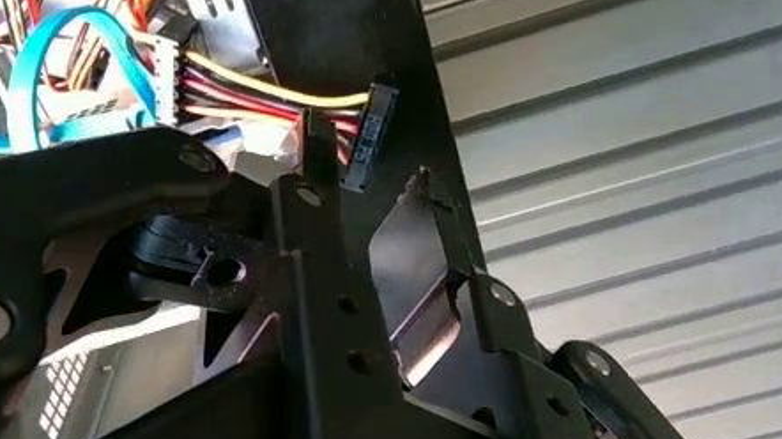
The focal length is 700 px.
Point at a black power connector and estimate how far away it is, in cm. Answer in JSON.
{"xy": [358, 142], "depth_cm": 15.0}
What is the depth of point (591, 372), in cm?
11.6
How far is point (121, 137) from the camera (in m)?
0.107
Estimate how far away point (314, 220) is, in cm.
11.1
